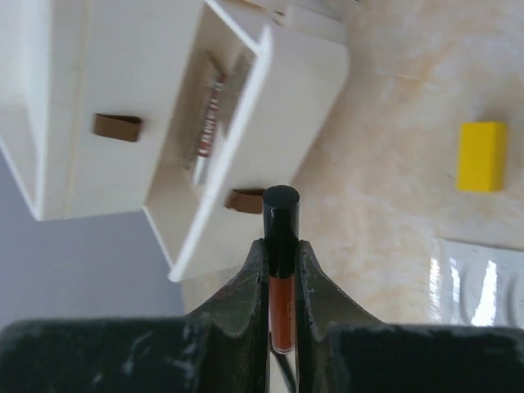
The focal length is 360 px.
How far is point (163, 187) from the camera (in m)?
0.422
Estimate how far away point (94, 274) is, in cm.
67.1
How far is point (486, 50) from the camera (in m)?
0.262
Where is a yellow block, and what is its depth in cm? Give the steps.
Location: (485, 135)
Opposite edges: (479, 191), (484, 122)
Apparent size = √((484 − 479)² + (191 − 122)²) = 69 px
Physical size ≈ 4.8 cm
Distance from the camera = focal length × physical size / apparent size = 360 × 4.8 / 69 = 25.0 cm
